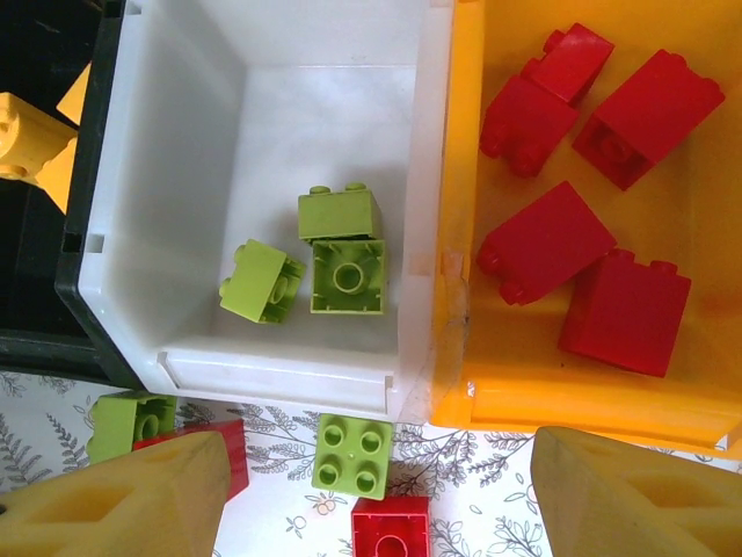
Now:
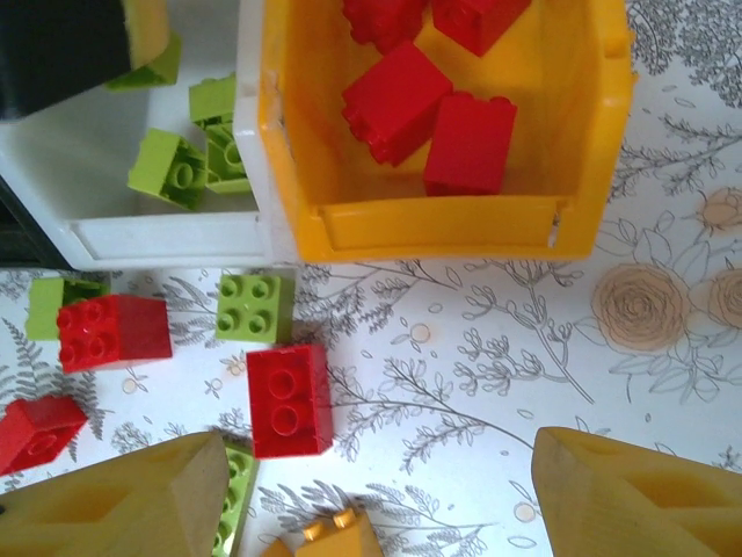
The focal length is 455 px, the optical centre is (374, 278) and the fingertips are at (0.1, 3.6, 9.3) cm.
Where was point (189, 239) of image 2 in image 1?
[298, 385]
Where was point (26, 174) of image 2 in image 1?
[119, 305]
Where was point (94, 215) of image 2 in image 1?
[177, 333]
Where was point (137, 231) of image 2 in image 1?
[237, 369]
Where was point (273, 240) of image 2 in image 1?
[404, 406]
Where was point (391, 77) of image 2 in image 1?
[545, 223]
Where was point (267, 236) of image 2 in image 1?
[399, 401]
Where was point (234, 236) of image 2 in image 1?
[355, 390]
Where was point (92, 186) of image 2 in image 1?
[177, 300]
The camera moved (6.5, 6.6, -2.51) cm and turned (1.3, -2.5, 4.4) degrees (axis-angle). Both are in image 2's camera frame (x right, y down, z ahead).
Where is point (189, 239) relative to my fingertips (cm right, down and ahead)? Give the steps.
Same point in image 1: (298, 385)
Lens distortion: small
Without the rotation = (298, 385) rotated by (-1.3, 2.5, -4.4) degrees = (327, 400)
Shift in y = 400 − 239 = 161 px
Pixels from centre = 400 − 278 = 122 px
Depth = (focal length × move down − pixels from centre × move ahead) ÷ shift = (455 × 6.6 − 122 × (-2.51)) ÷ 161 = (3003 − (-306.22)) ÷ 161 = 3309.22 ÷ 161 = 20.6 cm
Right of the camera = (x − centre x) × depth ÷ focal length = (189 − 374) × 20.6 ÷ 455 = -8.4 cm
Down from the camera = (y − centre y) × depth ÷ focal length = (239 − 278) × 20.6 ÷ 455 = -1.8 cm
Offset = (right, down, depth) − fingertips = (-8.4, -1.8, 20.6) − (0.1, 3.6, 9.3) = (-8.5, -5.4, 11.3) cm
Between the fingers? no
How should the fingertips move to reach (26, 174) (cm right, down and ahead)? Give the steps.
Same point in image 1: (119, 305)
Lens distortion: small
Without the rotation = (119, 305) rotated by (-1.3, 2.5, -4.4) degrees = (147, 333)
Shift in y = 333 − 174 = 159 px
Pixels from centre = 333 − 278 = 55 px
Depth = (focal length × move down − pixels from centre × move ahead) ÷ shift = (455 × 6.6 − 55 × (-2.51)) ÷ 159 = (3003 − (-138.05)) ÷ 159 = 3141.05 ÷ 159 = 19.8 cm
Right of the camera ≈ -15.4 cm
Down from the camera ≈ -4.6 cm
Offset = (right, down, depth) − fingertips = (-15.4, -4.6, 19.8) − (0.1, 3.6, 9.3) = (-15.5, -8.2, 10.5) cm
Between the fingers? no
